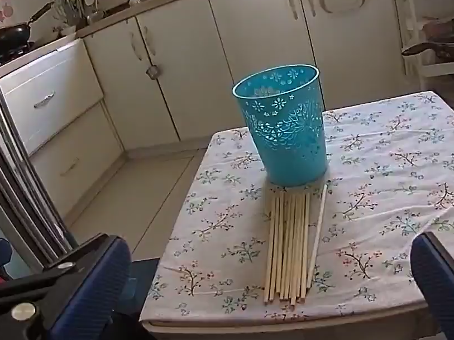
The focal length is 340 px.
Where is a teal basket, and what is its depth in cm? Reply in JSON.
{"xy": [281, 103], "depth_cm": 45.0}
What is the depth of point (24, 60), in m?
1.11
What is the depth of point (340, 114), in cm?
69.9
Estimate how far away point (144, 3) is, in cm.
136.8
